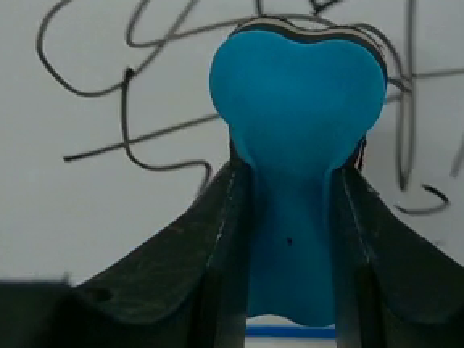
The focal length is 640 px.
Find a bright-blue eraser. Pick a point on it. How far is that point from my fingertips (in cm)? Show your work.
Where the fingertips would meet: pixel (280, 169), depth ≈ 14.9 cm
Bright-blue eraser: pixel (297, 92), depth ≈ 13.8 cm
Forward = object depth - fingertip depth = 13.8 - 14.9 = -1.1 cm
Right of the fingertips ≈ 0.4 cm
Down from the fingertips ≈ -1.8 cm
Distance = √(forward² + right² + down²) = √((-1.1)² + 0.4² + (-1.8)²) = 2.1 cm
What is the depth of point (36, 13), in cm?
20.5
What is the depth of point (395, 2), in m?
0.19
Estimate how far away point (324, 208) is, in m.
0.14
